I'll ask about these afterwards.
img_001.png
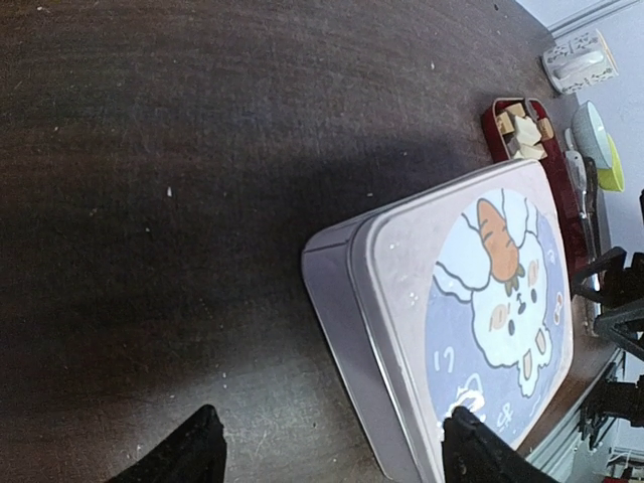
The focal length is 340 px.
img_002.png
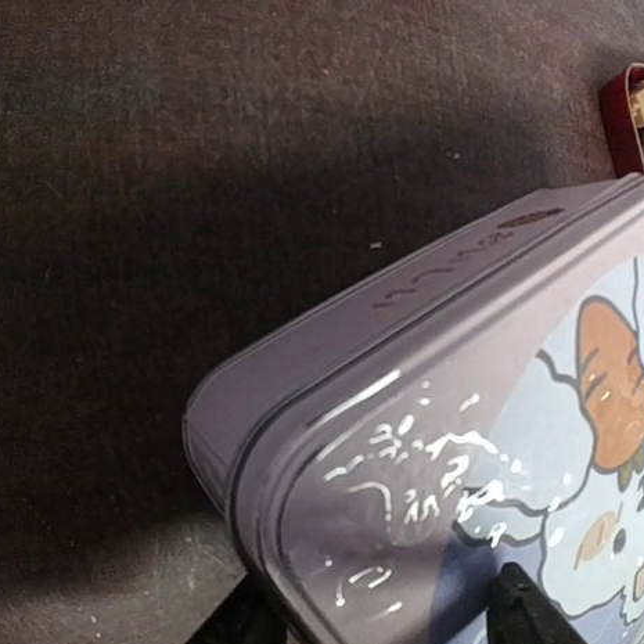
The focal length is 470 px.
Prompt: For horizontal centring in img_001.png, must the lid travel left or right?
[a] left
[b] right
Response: [a] left

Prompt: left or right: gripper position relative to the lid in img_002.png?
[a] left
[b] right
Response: [a] left

